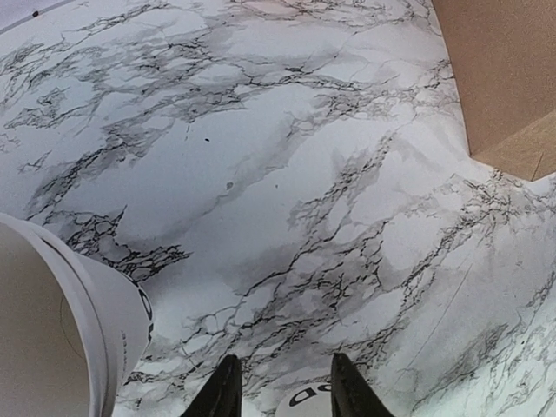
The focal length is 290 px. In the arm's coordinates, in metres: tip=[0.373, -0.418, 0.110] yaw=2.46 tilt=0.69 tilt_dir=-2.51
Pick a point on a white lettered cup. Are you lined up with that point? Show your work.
White lettered cup: at (306, 404)
Where the gripper would land if it went straight down: (256, 327)
Error right in the picture ≈ 0.035 m
Error up in the picture ≈ -0.061 m
Picture right, in the arm's axes = (cos(yaw), sin(yaw)) = (cos(2.46), sin(2.46)) = (-0.777, 0.630)
Picture up, in the arm's axes = (-sin(yaw), cos(yaw)) = (-0.630, -0.777)
Move = error right × picture right + error up × picture up = 0.035 × (-0.777, 0.630) + (-0.061) × (-0.630, -0.777) = (0.011, 0.069) m
Goal = tip + move = (0.373, -0.418) + (0.011, 0.069) = (0.384, -0.349) m
Distance to move = √(0.011² + 0.069²) = 0.070 m
Lined up (within 0.02 m)? 0.070 ≥ 0.02, so no
